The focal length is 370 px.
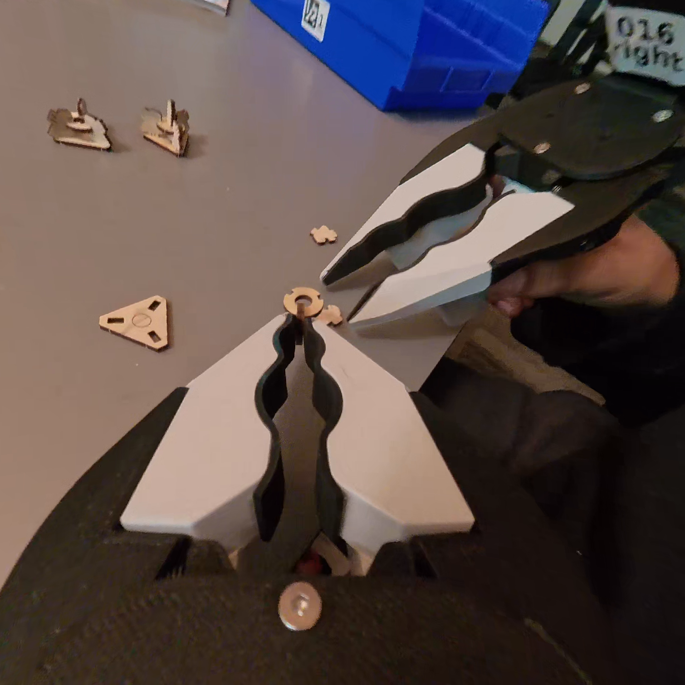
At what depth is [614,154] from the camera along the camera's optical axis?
6.51 inches

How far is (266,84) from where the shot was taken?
342 millimetres

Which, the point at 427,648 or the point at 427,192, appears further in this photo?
the point at 427,192

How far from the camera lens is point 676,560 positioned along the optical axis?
5.93 inches

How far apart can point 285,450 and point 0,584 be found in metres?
0.093

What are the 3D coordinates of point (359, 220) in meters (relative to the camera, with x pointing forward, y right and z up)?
(0.259, 0.010, 0.084)

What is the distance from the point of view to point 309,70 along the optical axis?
1.293 ft

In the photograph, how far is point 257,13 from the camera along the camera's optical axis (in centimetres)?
45.1

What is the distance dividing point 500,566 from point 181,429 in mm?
67

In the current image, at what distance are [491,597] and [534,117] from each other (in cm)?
21.0

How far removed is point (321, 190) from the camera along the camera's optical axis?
10.50 inches

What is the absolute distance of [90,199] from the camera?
0.185m

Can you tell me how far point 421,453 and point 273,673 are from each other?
48 millimetres

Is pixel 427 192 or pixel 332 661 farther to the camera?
pixel 427 192

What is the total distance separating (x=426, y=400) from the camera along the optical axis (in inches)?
3.74

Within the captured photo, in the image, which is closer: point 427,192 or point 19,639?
point 19,639

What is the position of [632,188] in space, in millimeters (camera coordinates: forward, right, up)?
(159, 112, 60)

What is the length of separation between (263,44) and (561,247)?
41.0cm

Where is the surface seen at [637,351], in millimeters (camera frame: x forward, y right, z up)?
(241, 176, -6)

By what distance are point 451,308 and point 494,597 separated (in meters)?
0.153

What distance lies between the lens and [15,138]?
19.2cm
